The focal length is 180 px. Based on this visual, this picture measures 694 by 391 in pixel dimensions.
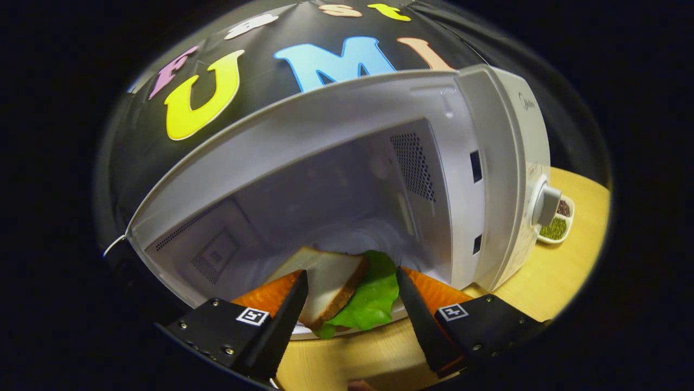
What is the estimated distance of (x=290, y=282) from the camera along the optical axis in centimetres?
11.6

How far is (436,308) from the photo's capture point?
0.237 feet

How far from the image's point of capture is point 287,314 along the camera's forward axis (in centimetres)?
7.9

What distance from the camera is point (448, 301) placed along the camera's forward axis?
7.7 centimetres

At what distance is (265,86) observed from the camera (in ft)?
1.026

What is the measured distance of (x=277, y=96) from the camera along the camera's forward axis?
0.329 m

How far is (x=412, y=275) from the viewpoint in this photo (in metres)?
0.123

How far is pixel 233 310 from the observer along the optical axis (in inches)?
2.28

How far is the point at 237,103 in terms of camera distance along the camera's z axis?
306 millimetres
